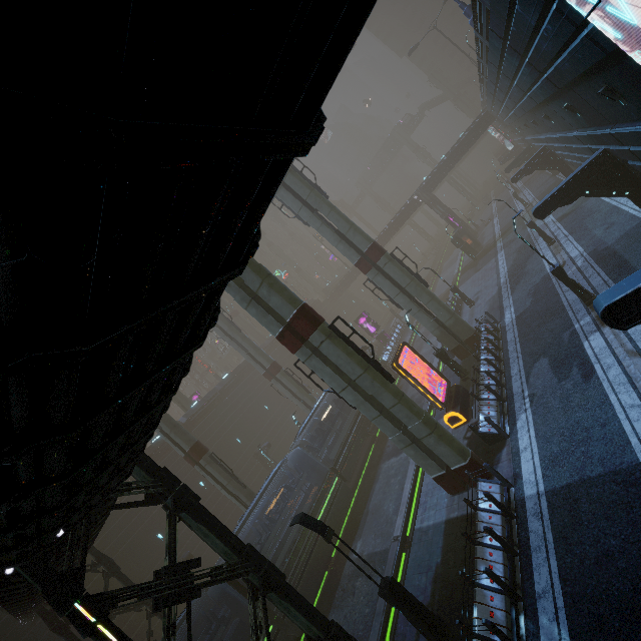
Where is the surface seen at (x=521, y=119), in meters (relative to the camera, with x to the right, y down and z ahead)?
(17.77, -17.77, 28.36)

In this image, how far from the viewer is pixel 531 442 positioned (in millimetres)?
12445

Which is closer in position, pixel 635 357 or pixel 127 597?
pixel 127 597

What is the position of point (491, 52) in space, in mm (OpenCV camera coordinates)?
(7984, -12526, 14984)

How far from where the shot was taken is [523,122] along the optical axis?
2902 centimetres

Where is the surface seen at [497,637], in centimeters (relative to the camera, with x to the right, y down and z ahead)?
(451, 809, 818)

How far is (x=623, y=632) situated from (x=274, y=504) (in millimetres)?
15426

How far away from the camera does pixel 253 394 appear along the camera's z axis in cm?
4294

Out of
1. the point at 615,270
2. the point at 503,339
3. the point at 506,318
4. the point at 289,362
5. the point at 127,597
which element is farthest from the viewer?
the point at 289,362

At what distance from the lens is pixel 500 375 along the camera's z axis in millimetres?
17234

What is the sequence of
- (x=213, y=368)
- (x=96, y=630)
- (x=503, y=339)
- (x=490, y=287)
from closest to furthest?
(x=96, y=630)
(x=503, y=339)
(x=490, y=287)
(x=213, y=368)

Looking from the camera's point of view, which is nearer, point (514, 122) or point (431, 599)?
point (431, 599)

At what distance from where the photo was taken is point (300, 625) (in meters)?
8.59

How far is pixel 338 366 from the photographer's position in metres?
13.1

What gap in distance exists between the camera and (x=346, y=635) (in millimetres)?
8242

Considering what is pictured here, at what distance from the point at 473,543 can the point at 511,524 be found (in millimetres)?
1496

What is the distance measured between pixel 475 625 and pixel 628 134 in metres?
15.5

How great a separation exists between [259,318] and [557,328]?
14969 millimetres

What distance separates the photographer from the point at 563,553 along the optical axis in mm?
8773

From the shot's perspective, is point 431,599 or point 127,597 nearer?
point 127,597

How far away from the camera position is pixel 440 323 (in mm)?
21750

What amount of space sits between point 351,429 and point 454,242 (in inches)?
1170

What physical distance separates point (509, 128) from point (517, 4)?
45.3 metres
